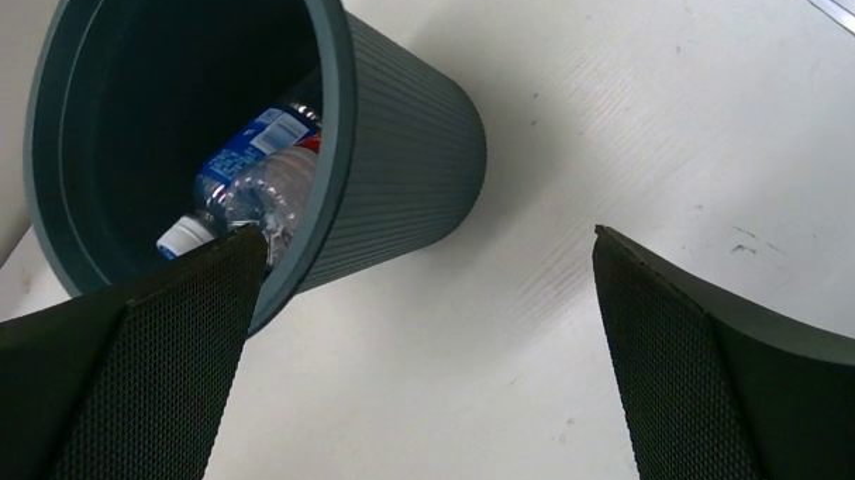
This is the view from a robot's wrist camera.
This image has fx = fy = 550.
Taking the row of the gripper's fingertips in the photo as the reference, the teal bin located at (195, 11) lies above it.
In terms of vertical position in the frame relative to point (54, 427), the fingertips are further up.
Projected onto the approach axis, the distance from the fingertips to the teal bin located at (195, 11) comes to 0.22 m.
